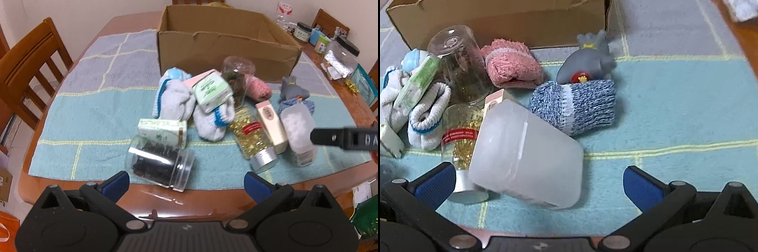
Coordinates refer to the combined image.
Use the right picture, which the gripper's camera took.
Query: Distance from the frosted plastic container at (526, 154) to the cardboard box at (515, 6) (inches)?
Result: Approximately 7.2 in
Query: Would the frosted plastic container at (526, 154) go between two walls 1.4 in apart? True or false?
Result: False
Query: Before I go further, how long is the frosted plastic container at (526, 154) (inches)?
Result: Approximately 3.6 in
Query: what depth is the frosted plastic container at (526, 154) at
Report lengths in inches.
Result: Approximately 6.9 in
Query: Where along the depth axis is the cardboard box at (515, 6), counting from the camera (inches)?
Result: Approximately 11.1 in
